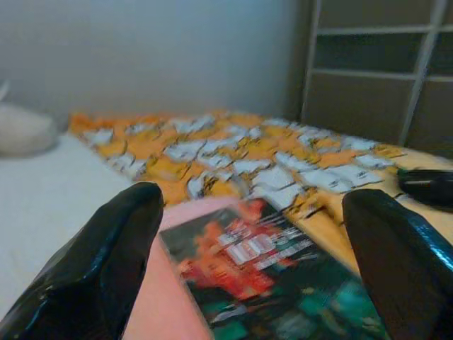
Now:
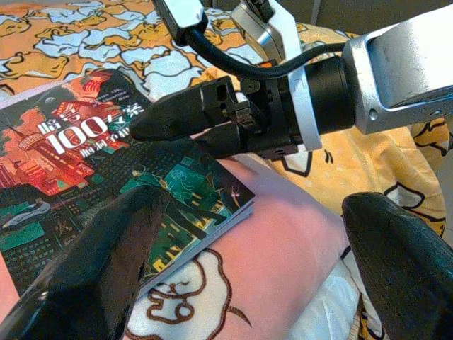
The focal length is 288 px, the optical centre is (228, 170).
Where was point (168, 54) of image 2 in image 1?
[272, 167]
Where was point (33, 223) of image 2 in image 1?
[235, 323]
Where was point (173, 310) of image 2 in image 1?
out of view
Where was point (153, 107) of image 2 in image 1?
moved
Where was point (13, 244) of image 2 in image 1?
out of view
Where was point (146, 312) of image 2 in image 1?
out of view
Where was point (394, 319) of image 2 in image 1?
on the gripper
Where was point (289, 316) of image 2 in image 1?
out of view
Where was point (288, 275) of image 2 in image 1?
out of view
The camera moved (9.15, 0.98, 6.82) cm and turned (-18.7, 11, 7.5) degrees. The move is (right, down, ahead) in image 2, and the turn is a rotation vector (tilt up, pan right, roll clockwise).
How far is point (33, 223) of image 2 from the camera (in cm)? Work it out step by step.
Same point in image 1: (235, 323)
Lens distortion: small
Corrected for the turn = (235, 323) rotated by (18.7, -11, -7.5) degrees = (193, 219)
Disparity in x = 193 − 33 = 160 px
Pixels from centre = 193 − 228 = -35 px
Depth = (focal length × move right − pixels from centre × move ahead) / disparity = (288 × 9.15 − (-35) × 6.82) / 160 = (2635.2 − (-238.7)) / 160 = 2873.9 / 160 = 18.0 cm
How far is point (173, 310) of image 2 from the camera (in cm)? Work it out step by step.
Same point in image 1: out of view, so can't triangulate
Estimated depth ≈ 16.4 cm
